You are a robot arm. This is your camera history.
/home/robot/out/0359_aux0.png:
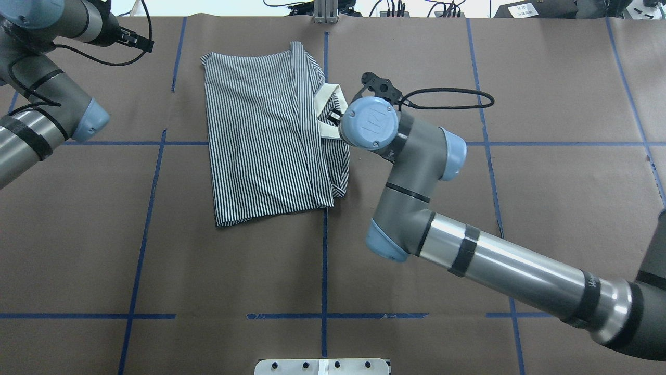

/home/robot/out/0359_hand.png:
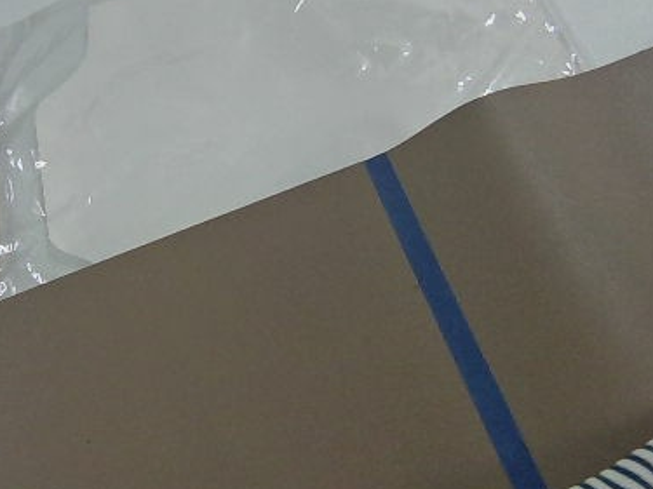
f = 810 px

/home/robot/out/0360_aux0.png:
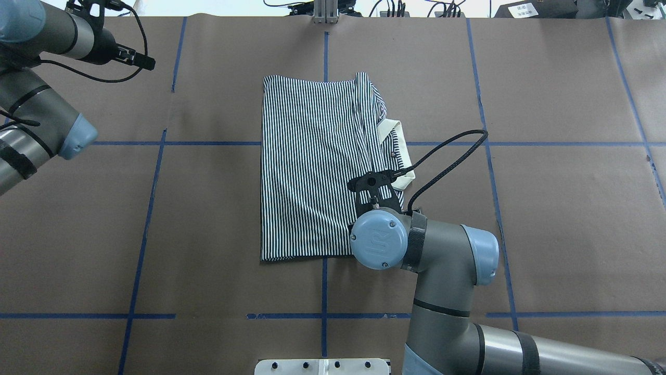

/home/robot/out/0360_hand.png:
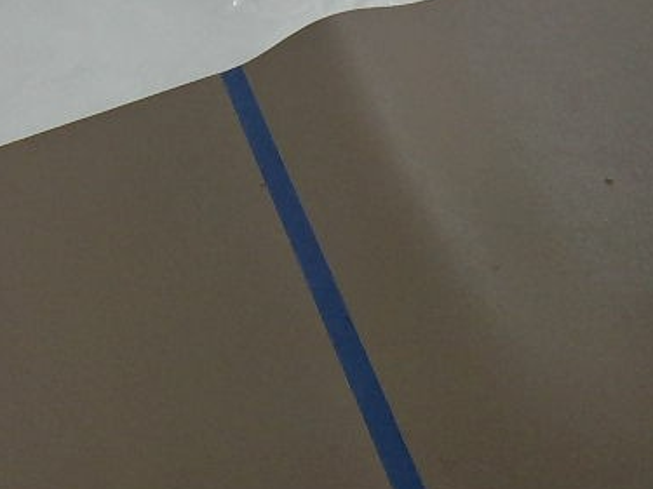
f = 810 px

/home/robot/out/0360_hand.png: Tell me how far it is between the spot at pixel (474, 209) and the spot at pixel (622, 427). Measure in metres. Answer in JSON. {"result_m": 0.097}
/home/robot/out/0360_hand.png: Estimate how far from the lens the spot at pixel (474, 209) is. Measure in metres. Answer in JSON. {"result_m": 0.323}
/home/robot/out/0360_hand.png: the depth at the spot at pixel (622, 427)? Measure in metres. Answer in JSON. {"result_m": 0.280}
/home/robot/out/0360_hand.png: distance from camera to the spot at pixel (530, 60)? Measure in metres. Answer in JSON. {"result_m": 0.355}
